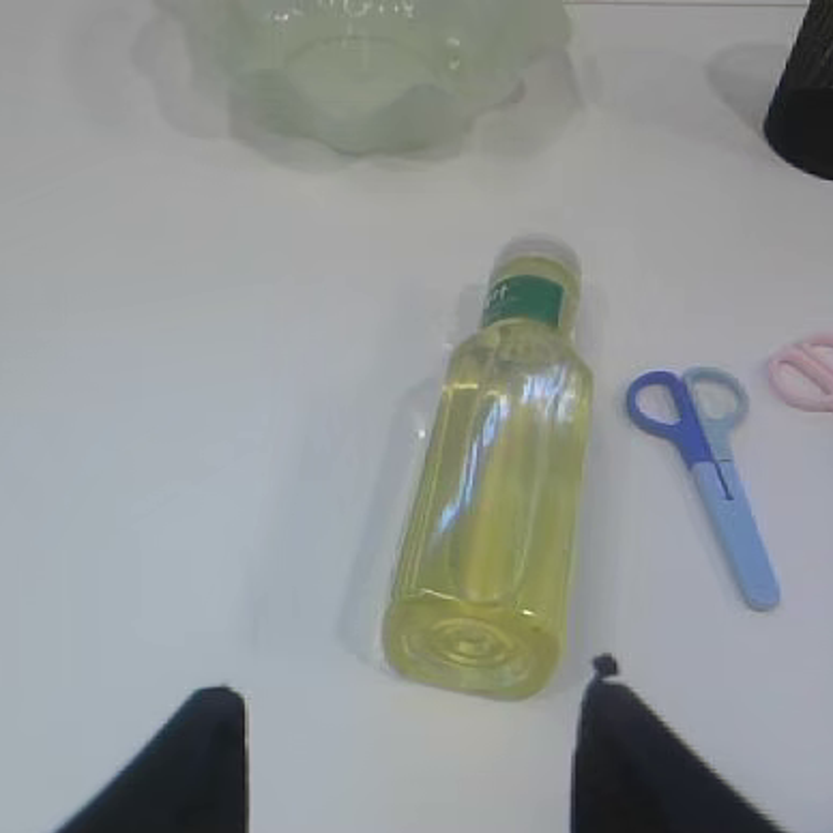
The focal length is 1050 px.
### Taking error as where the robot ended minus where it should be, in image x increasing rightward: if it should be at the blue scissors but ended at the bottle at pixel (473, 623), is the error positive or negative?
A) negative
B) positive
A

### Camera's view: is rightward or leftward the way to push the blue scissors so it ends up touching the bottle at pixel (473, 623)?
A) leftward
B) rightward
A

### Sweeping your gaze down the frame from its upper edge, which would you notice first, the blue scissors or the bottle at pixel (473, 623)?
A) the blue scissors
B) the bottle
A

